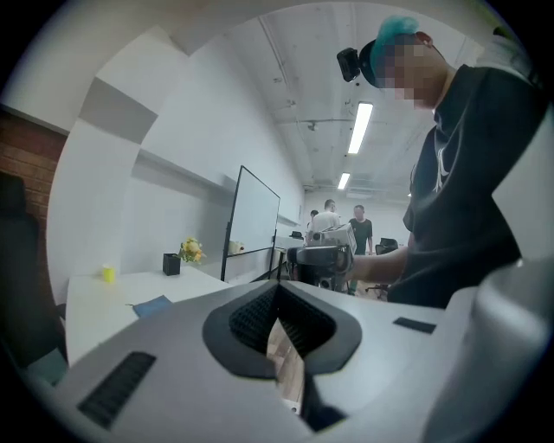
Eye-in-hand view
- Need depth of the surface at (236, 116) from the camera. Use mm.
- It's roughly 1257 mm from the lens.
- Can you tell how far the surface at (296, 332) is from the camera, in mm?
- The depth is 79 mm.
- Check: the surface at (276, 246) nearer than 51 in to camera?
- No
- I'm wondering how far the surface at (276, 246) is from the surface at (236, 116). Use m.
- 2.391 m or so.
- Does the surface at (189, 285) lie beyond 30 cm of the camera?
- Yes
